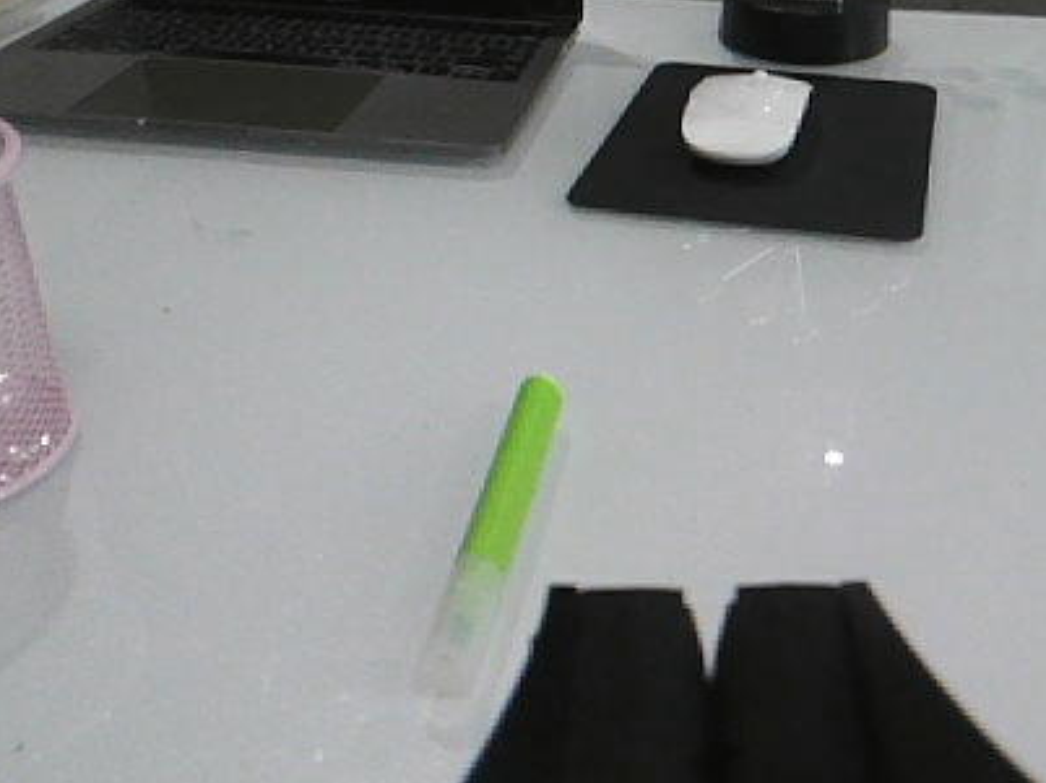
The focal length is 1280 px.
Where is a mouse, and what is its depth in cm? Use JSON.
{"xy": [740, 118], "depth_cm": 62.8}
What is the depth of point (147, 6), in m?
0.797
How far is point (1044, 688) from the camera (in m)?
0.339
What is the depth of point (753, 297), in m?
0.519
